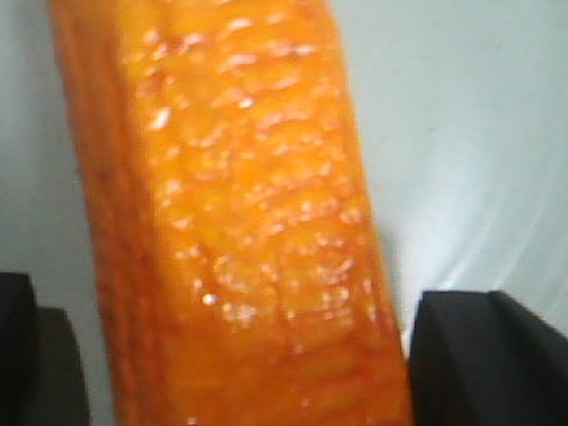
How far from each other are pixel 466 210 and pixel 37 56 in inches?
3.22

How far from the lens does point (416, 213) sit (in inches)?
5.77

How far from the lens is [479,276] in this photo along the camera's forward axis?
0.490ft

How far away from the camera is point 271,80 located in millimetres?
101

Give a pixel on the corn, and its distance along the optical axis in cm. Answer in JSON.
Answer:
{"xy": [224, 210], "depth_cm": 9.9}

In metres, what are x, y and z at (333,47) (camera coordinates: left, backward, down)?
(-0.007, -0.105, -0.022)

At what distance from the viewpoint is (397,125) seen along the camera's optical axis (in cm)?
14.5

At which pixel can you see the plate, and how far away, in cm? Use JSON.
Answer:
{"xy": [560, 48], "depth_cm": 14.8}

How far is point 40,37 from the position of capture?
0.130 metres

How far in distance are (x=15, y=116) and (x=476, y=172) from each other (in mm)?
83

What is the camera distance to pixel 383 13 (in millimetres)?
143

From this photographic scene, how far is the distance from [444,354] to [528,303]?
55mm

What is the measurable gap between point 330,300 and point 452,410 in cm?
1.9

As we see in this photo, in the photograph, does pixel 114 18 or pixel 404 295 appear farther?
pixel 404 295

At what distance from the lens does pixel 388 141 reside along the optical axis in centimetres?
14.5

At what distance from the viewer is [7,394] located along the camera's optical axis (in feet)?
0.311

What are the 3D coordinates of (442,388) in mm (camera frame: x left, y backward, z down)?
(-19, -100, 21)

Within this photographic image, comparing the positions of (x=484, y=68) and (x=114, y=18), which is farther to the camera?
(x=484, y=68)
